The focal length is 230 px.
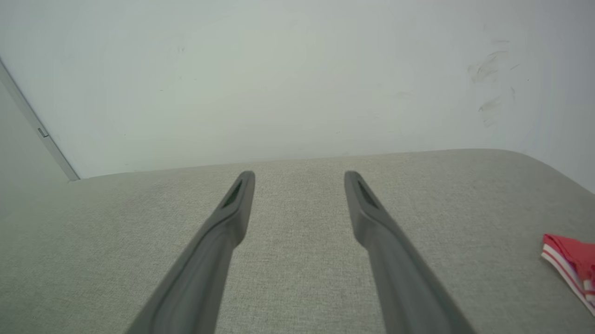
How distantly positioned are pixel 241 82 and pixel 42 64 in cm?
65.1

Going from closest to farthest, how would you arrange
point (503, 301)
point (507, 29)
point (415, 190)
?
point (503, 301) < point (415, 190) < point (507, 29)

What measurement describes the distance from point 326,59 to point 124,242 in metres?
0.536

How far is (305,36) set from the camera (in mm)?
533

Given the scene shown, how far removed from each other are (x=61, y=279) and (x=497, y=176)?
61.2 centimetres

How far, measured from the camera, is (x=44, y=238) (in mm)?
353

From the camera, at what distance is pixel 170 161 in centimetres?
76.3

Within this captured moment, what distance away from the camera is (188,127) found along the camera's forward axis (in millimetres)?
692

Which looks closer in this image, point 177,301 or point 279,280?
point 177,301

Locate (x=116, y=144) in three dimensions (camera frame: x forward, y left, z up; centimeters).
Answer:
(77.0, 61.3, 7.2)

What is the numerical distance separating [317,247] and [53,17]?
0.928 metres

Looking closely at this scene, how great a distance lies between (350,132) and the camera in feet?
2.041

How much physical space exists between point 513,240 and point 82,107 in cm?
107.7

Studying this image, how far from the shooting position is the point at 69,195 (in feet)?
1.655

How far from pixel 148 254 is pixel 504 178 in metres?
0.506

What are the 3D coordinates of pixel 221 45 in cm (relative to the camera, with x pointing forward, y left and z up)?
(56.7, 18.5, 30.2)

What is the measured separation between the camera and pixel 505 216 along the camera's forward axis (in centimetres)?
25.8

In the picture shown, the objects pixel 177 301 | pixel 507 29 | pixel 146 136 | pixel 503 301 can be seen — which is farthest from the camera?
pixel 146 136

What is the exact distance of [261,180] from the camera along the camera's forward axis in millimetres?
413

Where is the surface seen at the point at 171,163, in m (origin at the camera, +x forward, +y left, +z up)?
(0.768, 0.419, 0.005)

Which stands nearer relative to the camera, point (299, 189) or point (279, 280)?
point (279, 280)

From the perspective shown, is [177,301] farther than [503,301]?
No

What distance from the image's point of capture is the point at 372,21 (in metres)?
0.499
